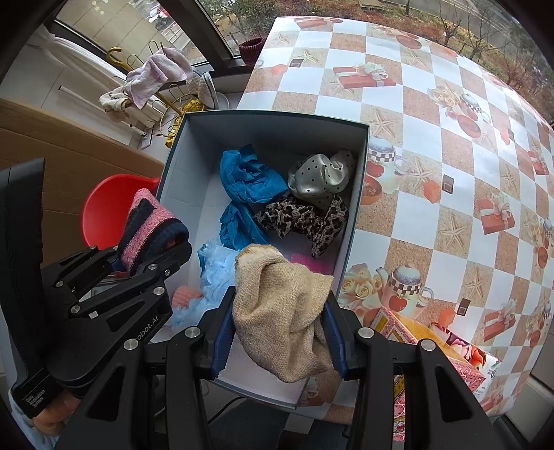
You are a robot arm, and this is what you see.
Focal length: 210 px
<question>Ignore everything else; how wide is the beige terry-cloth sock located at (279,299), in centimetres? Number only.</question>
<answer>4.0</answer>
